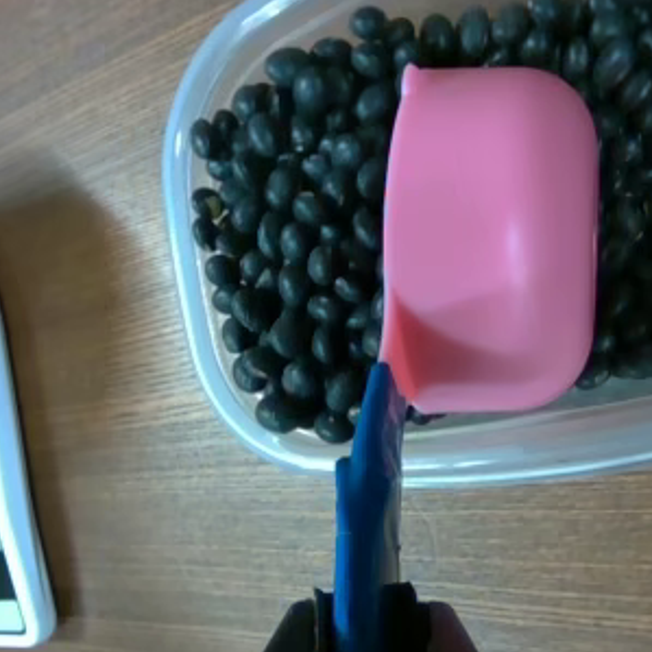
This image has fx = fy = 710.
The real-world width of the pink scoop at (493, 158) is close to 3.8 centimeters.
